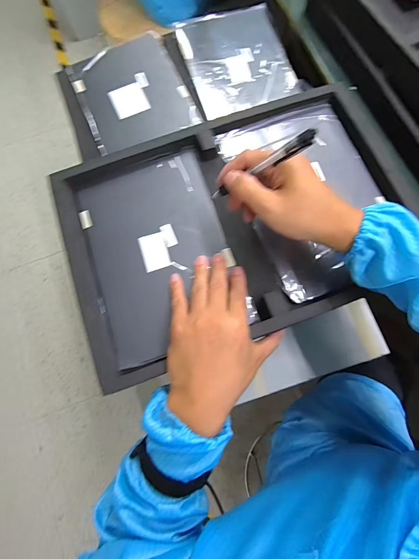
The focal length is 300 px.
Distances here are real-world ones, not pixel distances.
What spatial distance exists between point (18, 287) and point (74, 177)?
3.200 ft

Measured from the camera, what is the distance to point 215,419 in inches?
11.54

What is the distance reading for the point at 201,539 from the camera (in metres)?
0.28

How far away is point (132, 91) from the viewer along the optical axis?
50.8 cm

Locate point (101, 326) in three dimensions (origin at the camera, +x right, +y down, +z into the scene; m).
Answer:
(-0.127, 0.056, 0.355)

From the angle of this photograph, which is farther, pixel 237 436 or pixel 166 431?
pixel 237 436

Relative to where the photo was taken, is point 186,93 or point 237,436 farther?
point 237,436

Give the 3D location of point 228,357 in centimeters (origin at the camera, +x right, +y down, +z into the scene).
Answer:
(1.9, 7.7, 29.8)

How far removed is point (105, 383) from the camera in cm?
33.1

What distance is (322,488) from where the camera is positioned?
13.26 inches

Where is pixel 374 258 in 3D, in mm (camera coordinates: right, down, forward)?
(153, -20, 279)

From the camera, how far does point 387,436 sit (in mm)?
518

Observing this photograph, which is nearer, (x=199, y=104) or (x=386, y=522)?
(x=386, y=522)

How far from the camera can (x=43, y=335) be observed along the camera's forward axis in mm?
1135

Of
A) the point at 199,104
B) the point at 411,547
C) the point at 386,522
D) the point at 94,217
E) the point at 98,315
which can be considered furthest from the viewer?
the point at 199,104

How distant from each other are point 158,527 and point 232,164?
0.37m

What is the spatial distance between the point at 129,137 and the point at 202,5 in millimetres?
723

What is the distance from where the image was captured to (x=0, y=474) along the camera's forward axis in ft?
3.29

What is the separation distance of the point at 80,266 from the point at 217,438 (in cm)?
25.1

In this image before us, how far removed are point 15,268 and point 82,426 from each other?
66.6 cm

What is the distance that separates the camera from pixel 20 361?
109.6 centimetres

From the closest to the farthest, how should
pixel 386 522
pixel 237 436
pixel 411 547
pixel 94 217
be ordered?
1. pixel 411 547
2. pixel 386 522
3. pixel 94 217
4. pixel 237 436

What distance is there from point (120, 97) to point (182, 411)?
0.50 m
